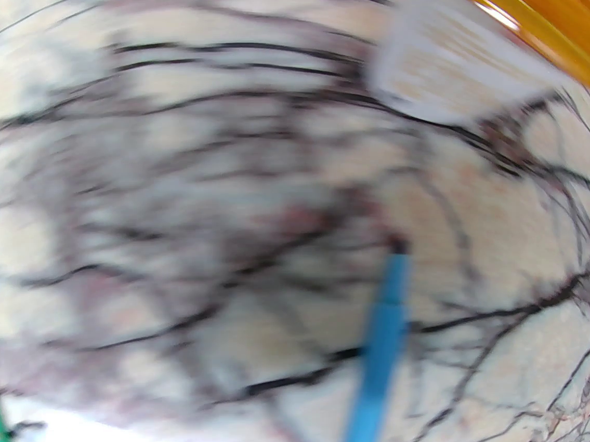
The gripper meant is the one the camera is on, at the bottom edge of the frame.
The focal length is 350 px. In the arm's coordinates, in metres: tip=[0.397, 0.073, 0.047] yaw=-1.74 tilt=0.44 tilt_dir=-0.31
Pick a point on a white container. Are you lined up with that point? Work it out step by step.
White container: pixel (447, 63)
Spot straight below the gripper: (268, 382)
Gap right in the picture ≈ 0.056 m
Gap up in the picture ≈ 0.114 m
Picture right, in the arm's axes = (cos(yaw), sin(yaw)) = (cos(-1.74), sin(-1.74)) = (-0.168, -0.986)
Picture up, in the arm's axes = (-sin(yaw), cos(yaw)) = (0.986, -0.168)
Move = gap right × picture right + gap up × picture up = 0.056 × (-0.168, -0.986) + 0.114 × (0.986, -0.168) = (0.103, -0.074) m
New position = tip + move = (0.397, 0.073) + (0.103, -0.074) = (0.500, -0.001) m
Length of the move = √(0.103² + (-0.074)²) = 0.127 m
Lined up (within 0.02 m)? 0.127 ≥ 0.02, so no
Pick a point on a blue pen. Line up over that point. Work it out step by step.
Blue pen: pixel (385, 334)
Spot straight below the gripper: (268, 382)
Gap right in the picture ≈ 0.047 m
Gap up in the picture ≈ 0.019 m
Picture right, in the arm's axes = (cos(yaw), sin(yaw)) = (cos(-1.74), sin(-1.74)) = (-0.168, -0.986)
Picture up, in the arm's axes = (-sin(yaw), cos(yaw)) = (0.986, -0.168)
Move = gap right × picture right + gap up × picture up = 0.047 × (-0.168, -0.986) + 0.019 × (0.986, -0.168) = (0.011, -0.050) m
New position = tip + move = (0.397, 0.073) + (0.011, -0.050) = (0.408, 0.023) m
Length of the move = √(0.011² + (-0.050)²) = 0.051 m
Already lined up (within 0.02 m)? 0.051 ≥ 0.02, so no
